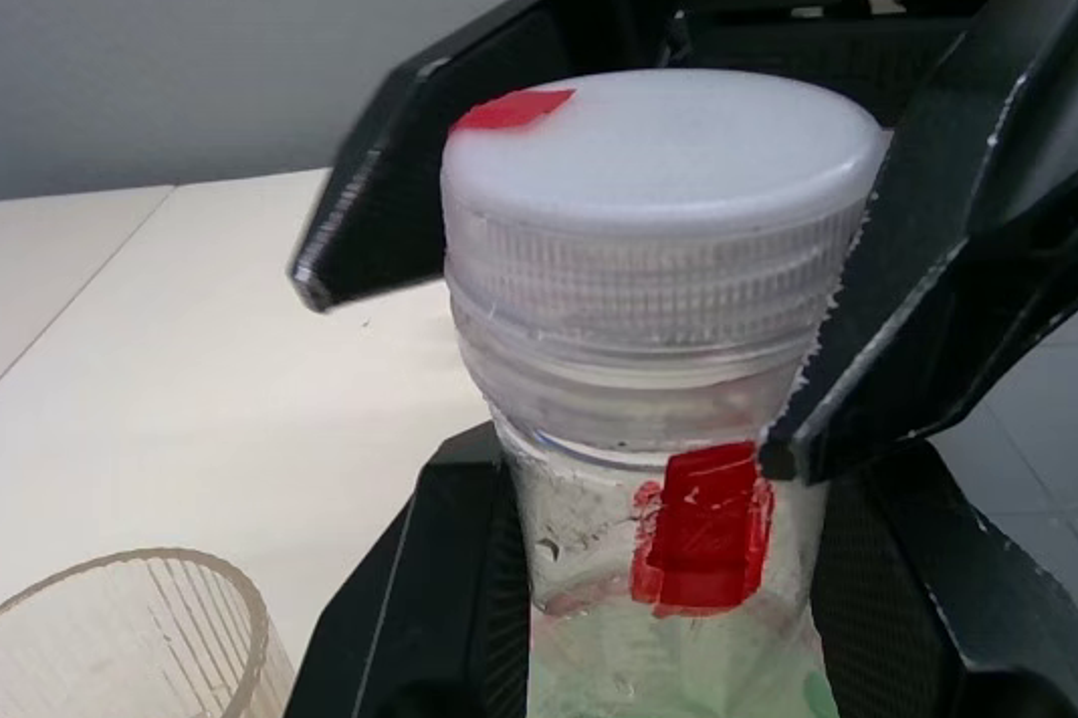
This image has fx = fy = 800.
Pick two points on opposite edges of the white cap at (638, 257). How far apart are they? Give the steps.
True span ≈ 3.2 cm
Opposite edges: (449, 257), (842, 257)
Apparent span = 842 - 449 = 393 px
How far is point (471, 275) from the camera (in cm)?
6.5
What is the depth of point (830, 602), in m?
0.08
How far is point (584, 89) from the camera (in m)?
0.08
